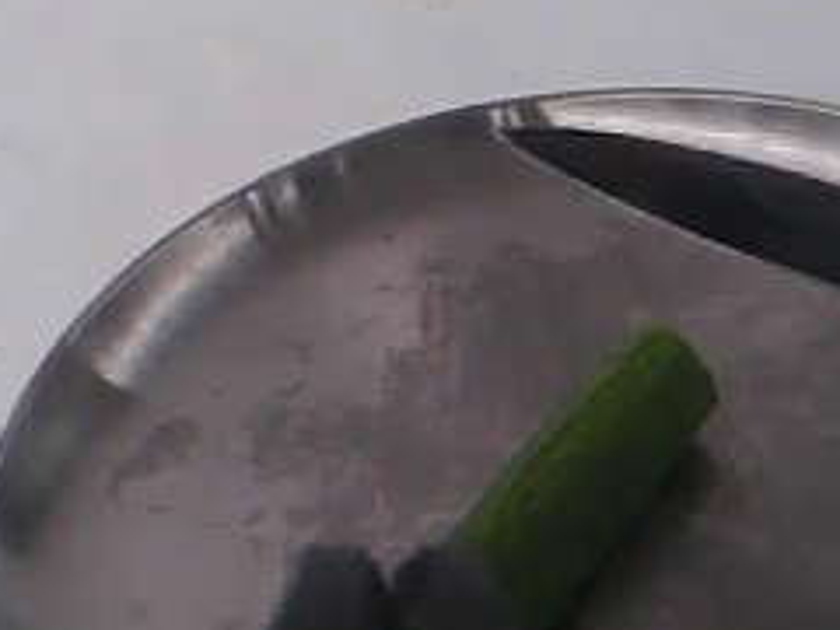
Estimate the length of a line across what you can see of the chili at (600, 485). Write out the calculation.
True size ≈ 2.6 cm
Opposite edges: (536, 437), (643, 517)
Size in pixels = sqrt((643 - 536)^2 + (517 - 437)^2) = 134 px
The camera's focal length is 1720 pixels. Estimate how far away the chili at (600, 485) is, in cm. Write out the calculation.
Depth = focal length * true size / size in pixels = 1720 * 2.6 / 134 = 33.4 cm
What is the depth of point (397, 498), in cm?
34.7
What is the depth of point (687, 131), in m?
0.433
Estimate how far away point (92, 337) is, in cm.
38.2
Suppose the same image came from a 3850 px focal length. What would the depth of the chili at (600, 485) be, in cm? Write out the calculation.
Depth = focal length * true size / size in pixels = 3850 * 2.6 / 134 = 74.7 cm
